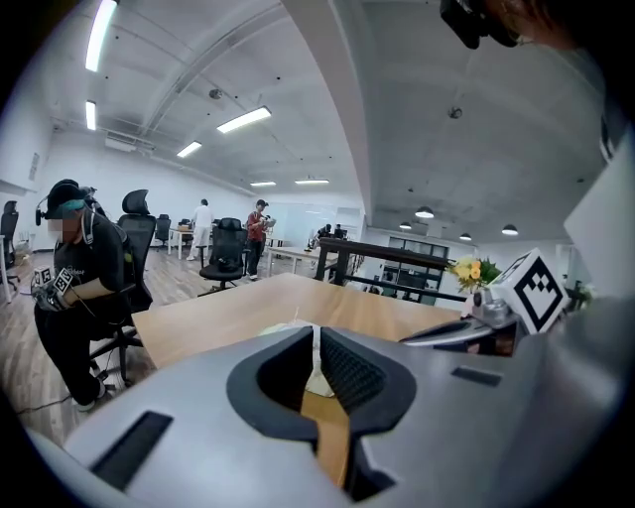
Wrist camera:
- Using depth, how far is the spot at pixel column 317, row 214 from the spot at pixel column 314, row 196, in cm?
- 76.0 centimeters
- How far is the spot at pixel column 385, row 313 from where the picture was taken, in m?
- 0.548 meters
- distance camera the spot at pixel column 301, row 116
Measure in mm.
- 2615 millimeters
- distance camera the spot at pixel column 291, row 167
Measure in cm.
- 496.1 centimeters
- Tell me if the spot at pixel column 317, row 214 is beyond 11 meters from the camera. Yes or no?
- no
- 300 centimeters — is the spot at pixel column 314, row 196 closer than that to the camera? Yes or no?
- no
